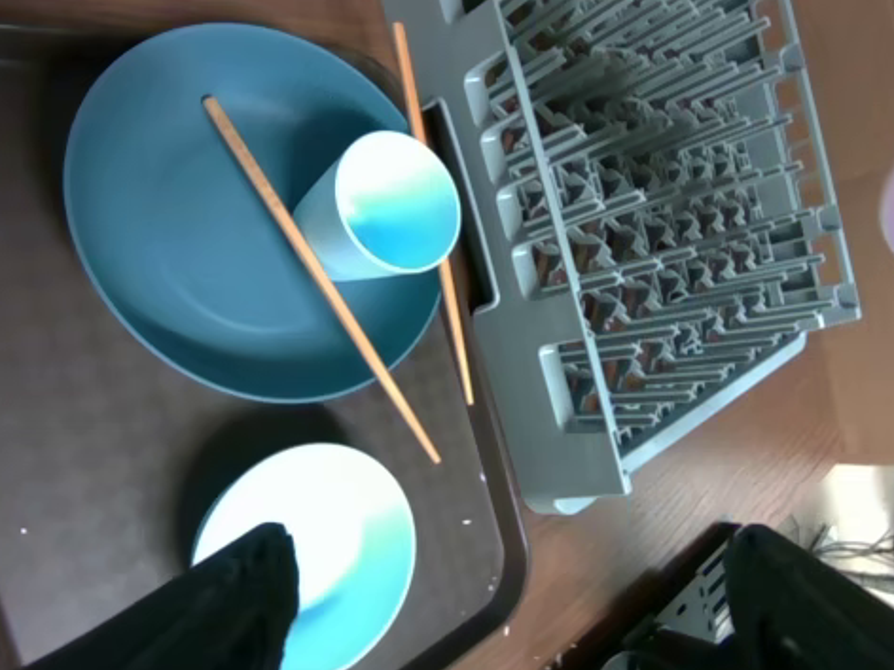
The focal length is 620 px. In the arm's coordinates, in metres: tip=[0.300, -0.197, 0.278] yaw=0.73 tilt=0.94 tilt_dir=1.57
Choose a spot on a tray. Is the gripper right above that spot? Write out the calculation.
Tray: at (65, 462)
Going straight down, the gripper lands at: (120, 484)
Gap right in the picture: about -0.023 m
Gap up in the picture: about 0.010 m
Picture right, in the arm's axes = (cos(yaw), sin(yaw)) = (cos(0.73), sin(0.73)) = (0.745, 0.667)
Picture up, in the arm's axes = (-sin(yaw), cos(yaw)) = (-0.667, 0.745)
Move = gap right * picture right + gap up * picture up = -0.023 * (0.745, 0.667) + 0.010 * (-0.667, 0.745) = (-0.024, -0.008) m
New position = tip + move = (0.300, -0.197) + (-0.024, -0.008) = (0.276, -0.205) m
Distance to move = sqrt((-0.024)^2 + (-0.008)^2) = 0.025 m
Lined up (within 0.02 m)? 0.025 >= 0.02, so no
